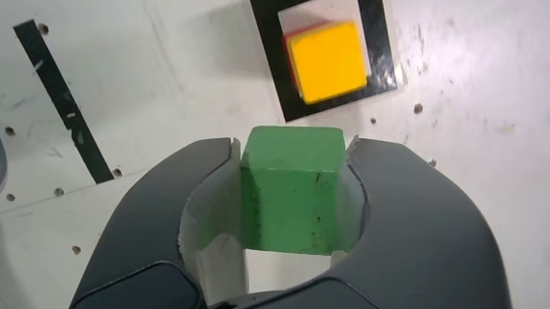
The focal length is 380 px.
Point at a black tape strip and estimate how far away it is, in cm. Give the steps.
Position in the image: (26, 32)
Edges: (23, 23), (104, 181)
Size in pixels = sqrt((104 - 23)^2 + (181 - 23)^2) = 178 px
True size ≈ 15.0 cm
Depth = focal length * true size / size in pixels = 380 * 15.0 / 178 = 32.0 cm
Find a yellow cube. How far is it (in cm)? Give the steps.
Position in the image: (325, 52)
Edges: (317, 27), (337, 94)
Size in pixels = sqrt((337 - 317)^2 + (94 - 27)^2) = 70 px
True size ≈ 4.8 cm
Depth = focal length * true size / size in pixels = 380 * 4.8 / 70 = 26.1 cm
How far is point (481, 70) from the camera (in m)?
0.308
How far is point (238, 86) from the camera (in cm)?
32.2
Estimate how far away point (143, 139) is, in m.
0.344
